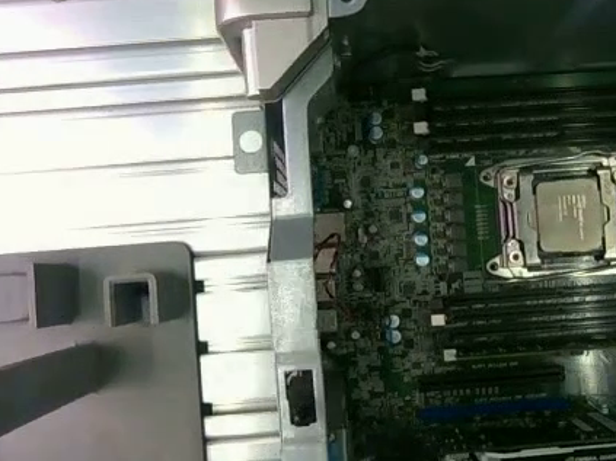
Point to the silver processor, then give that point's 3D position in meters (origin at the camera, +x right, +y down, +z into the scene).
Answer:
(568, 213), at (0.160, -0.011, 0.339)

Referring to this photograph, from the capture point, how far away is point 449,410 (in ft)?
1.116

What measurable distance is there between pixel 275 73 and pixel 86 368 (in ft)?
0.786

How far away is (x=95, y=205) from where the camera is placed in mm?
388

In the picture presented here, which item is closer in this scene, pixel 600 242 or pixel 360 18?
pixel 360 18

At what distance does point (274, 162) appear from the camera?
22.5 centimetres

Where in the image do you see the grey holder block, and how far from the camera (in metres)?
[60,381], 0.330 metres

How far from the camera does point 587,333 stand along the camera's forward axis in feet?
1.115

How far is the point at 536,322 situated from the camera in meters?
0.343

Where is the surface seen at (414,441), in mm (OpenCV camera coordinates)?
(65, 128, 342)

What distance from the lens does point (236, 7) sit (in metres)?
0.215

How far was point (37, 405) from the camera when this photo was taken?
0.997ft

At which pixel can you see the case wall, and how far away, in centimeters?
[284,220], 22.2 centimeters

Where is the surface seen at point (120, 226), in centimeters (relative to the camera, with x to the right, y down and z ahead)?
(-12.1, -0.3, 38.6)

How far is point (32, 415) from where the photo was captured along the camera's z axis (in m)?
0.301

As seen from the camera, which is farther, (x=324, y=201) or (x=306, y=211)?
(x=324, y=201)

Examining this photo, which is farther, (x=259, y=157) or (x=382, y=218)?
(x=382, y=218)

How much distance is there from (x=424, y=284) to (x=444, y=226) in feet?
0.125

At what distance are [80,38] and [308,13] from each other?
0.788ft

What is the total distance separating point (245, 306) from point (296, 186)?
0.560 feet
